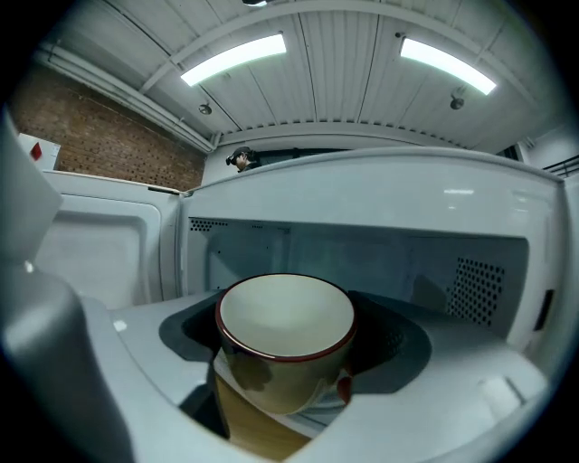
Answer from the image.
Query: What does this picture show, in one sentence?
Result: It shows a gripper holding a light-coloured cup in front of an open white microwave in a room with a brick wall.
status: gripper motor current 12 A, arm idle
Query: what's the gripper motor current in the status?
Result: The gripper motor current is 12 A.
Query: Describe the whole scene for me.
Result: A wrist or gripper camera is looking at a cream cup with a dark reddish rim, held between dark pads in front of an open white microwave. The microwave door is swung open to the left. Behind it there's a brick wall and a white ceiling with bright strip lights.
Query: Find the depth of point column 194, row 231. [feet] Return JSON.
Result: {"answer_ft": 0.5}
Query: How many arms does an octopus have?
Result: Eight arms
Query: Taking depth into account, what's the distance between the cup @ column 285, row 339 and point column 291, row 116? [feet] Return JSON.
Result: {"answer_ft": 9.1}
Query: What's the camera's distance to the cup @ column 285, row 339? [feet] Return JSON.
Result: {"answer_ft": 0.2}
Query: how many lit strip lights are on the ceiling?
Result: There are two lit strip lights on the ceiling.
